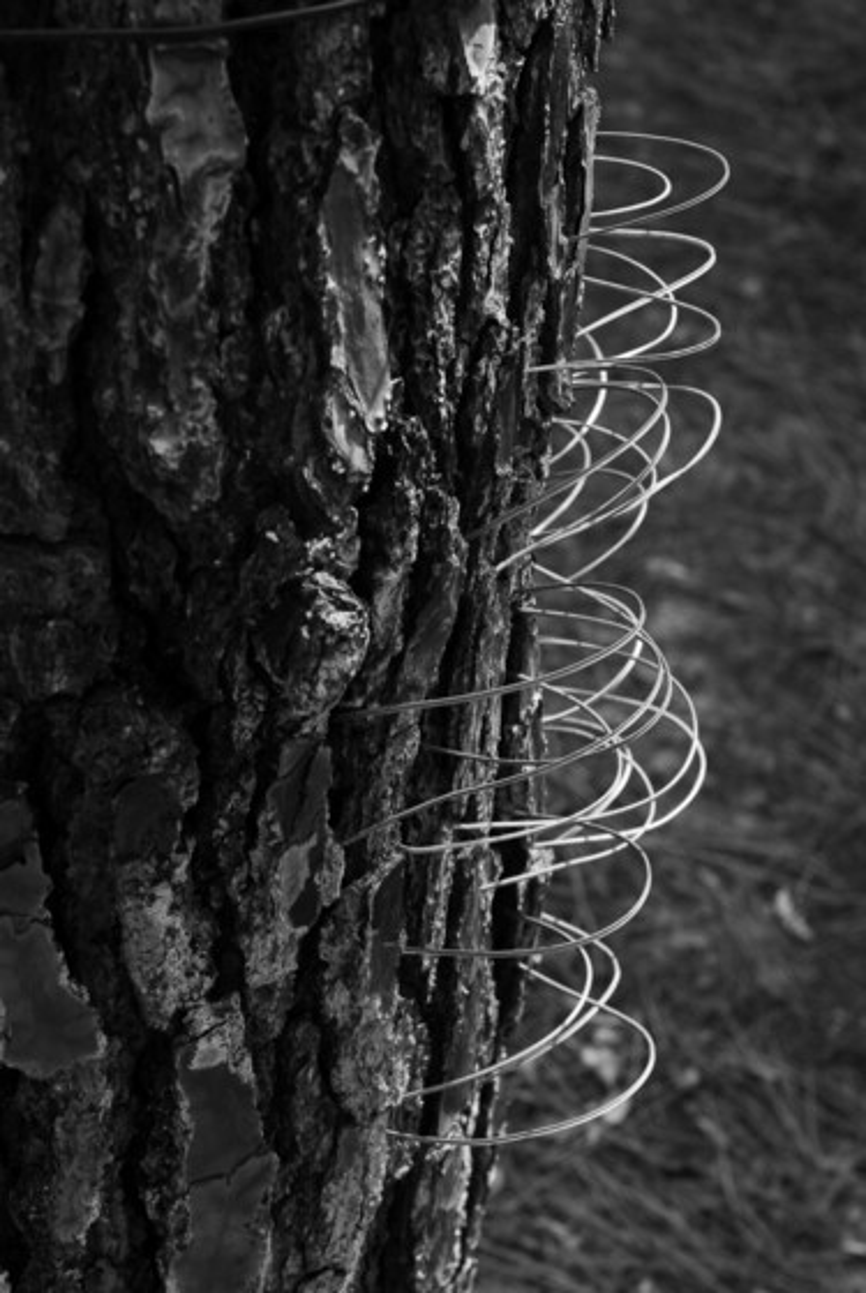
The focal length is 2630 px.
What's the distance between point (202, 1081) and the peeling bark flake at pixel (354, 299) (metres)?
0.38 meters
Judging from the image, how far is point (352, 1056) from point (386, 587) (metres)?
0.24 meters
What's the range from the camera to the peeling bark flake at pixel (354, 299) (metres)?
1.17 meters
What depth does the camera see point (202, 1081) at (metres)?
1.25 meters
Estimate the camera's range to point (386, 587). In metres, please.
1.21 meters
